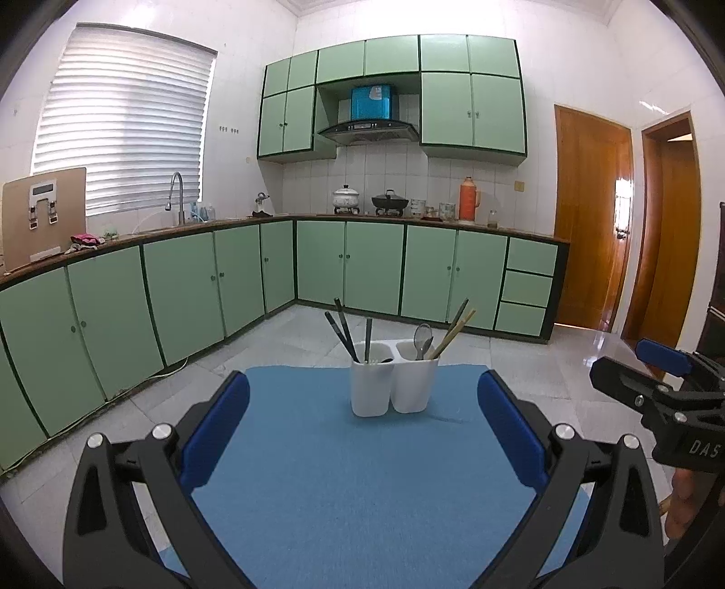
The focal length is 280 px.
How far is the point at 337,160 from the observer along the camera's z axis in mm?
2516

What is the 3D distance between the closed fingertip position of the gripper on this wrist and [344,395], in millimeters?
438

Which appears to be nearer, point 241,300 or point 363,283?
point 241,300

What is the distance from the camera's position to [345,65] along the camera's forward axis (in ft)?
5.74

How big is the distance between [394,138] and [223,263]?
177.2cm

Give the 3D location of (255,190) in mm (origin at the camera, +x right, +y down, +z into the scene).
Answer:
(-1049, -1045, 2410)

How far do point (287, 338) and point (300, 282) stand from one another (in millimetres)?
693

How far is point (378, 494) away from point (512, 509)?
19.6 cm

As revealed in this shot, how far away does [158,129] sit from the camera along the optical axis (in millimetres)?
1277

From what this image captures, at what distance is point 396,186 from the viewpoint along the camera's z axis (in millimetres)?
2393

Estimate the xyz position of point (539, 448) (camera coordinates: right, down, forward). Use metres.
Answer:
(0.055, 0.047, 0.065)

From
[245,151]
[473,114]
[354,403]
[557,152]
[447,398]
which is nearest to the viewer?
[354,403]

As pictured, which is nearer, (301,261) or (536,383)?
(536,383)

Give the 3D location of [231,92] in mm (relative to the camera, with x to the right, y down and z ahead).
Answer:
(-1181, -1829, 1758)

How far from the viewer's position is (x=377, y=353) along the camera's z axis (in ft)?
1.63

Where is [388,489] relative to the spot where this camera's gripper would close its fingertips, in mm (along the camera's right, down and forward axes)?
(34, 234, 193)

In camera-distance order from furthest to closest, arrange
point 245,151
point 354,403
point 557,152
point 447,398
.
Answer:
point 245,151 > point 557,152 > point 447,398 > point 354,403

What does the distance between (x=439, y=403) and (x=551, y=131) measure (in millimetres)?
2547

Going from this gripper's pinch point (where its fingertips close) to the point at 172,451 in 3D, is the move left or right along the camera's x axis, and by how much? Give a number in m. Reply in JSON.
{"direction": "left", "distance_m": 0.059}

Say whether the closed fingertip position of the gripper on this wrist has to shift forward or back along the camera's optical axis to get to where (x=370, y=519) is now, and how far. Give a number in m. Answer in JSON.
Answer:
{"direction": "forward", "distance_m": 0.143}

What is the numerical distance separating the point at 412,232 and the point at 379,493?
1.80 m

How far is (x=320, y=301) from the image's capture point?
2388 mm

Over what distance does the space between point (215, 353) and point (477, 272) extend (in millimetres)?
1838

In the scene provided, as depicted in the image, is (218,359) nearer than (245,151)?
Yes

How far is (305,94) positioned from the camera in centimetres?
195.1

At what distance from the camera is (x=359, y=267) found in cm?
215.7

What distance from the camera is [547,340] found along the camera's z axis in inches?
69.61
